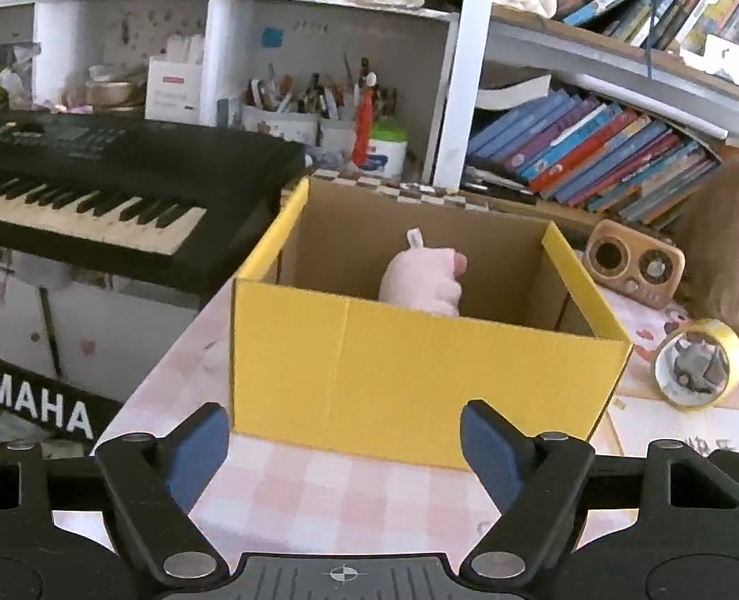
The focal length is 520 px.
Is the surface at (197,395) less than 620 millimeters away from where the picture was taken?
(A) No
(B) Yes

(B) Yes

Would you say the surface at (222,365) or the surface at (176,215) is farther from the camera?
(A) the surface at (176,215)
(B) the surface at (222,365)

(A) the surface at (176,215)

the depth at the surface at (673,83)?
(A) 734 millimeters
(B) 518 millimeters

(A) 734 millimeters

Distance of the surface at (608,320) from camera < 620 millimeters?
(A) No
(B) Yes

(B) Yes

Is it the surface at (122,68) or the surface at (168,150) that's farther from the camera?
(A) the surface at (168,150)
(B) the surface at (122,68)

(B) the surface at (122,68)

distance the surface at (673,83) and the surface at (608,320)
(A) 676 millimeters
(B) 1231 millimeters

(A) 676 millimeters

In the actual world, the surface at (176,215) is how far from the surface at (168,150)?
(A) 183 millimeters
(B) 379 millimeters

(A) 183 millimeters

